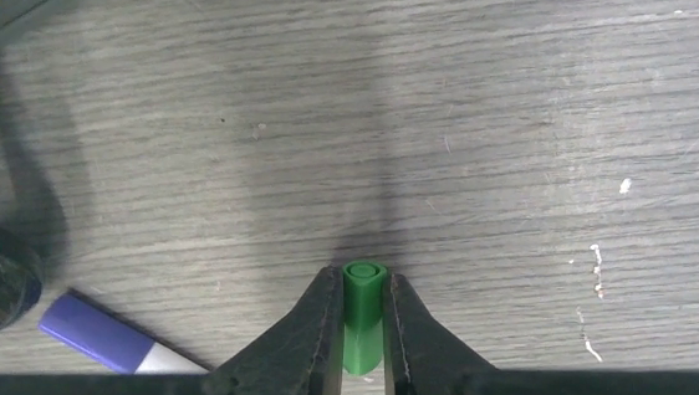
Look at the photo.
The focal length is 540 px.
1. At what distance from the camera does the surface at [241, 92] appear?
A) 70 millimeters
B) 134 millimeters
B
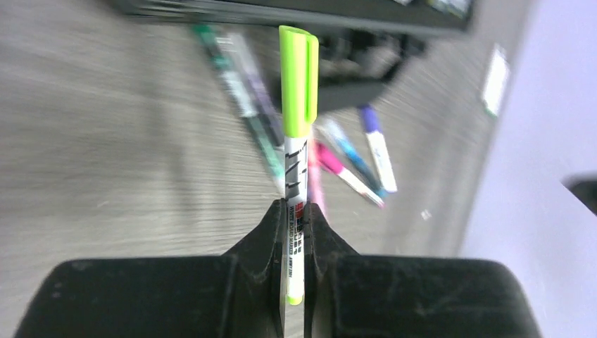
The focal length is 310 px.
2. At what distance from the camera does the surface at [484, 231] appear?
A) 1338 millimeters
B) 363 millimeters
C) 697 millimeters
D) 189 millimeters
C
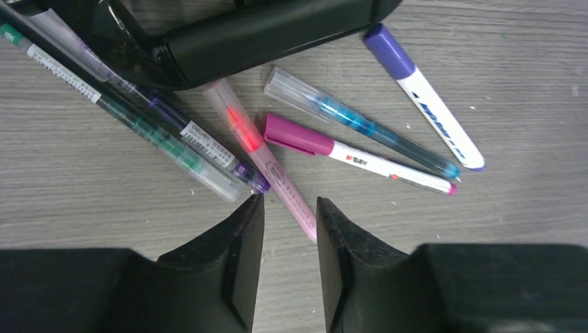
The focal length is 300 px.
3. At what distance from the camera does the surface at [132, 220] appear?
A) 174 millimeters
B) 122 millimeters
A
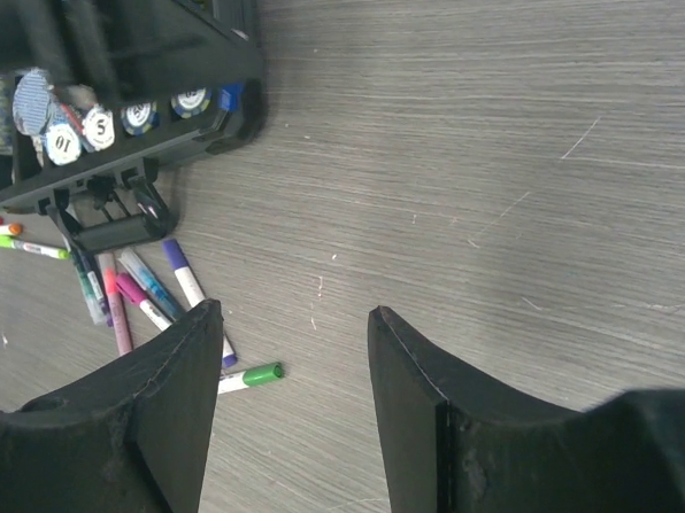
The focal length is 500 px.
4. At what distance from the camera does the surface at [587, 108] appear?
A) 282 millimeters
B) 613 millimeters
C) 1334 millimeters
A
